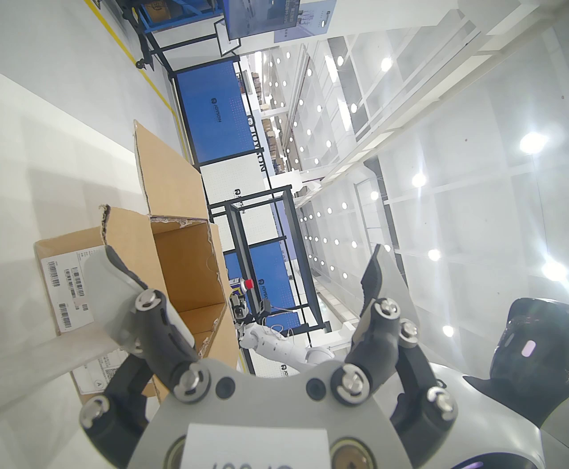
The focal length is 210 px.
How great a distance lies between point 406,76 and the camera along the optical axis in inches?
164.28

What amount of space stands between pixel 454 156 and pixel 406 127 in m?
1.354

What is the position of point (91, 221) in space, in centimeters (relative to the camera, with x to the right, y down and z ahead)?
(-31.7, -2.9, 36.0)

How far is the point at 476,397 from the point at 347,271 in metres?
7.537

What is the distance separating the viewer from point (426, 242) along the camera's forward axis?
184.28 inches

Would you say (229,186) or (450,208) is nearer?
(229,186)

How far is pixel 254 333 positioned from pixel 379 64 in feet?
19.661

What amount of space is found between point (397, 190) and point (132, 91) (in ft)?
18.129

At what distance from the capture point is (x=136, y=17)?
1.962 m

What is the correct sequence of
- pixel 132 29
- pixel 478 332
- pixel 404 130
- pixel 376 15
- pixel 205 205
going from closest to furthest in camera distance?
pixel 205 205, pixel 132 29, pixel 376 15, pixel 478 332, pixel 404 130

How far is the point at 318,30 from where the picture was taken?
10.235 ft

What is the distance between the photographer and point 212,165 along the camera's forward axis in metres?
3.361

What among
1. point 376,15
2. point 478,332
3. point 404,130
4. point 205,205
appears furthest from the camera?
point 404,130

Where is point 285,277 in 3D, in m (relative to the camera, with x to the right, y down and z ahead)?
(0.214, 0.640, 3.477)

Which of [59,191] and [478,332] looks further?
[478,332]

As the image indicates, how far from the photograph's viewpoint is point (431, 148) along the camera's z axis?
13.728ft

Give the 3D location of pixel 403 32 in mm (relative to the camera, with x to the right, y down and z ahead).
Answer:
(2517, -3942, 3708)

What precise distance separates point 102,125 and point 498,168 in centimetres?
508.9

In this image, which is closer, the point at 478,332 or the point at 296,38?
the point at 296,38

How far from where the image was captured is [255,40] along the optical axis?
2.928 metres

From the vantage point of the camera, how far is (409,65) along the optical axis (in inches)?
159.28

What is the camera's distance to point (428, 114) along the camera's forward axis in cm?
407.4

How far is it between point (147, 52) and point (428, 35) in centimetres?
478.4
